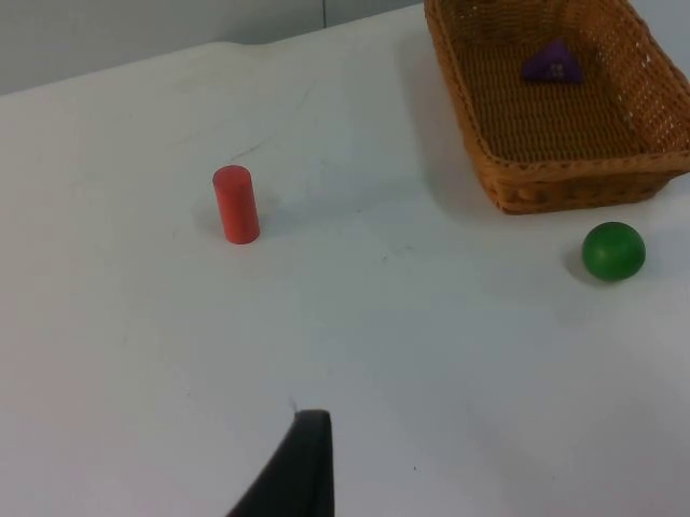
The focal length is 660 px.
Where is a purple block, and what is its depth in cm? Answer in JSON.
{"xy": [554, 64], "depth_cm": 65.5}
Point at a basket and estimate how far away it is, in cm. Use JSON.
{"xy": [597, 142], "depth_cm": 60.8}
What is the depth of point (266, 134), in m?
0.63
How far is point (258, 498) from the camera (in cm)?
11.7
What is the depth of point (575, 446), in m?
0.42
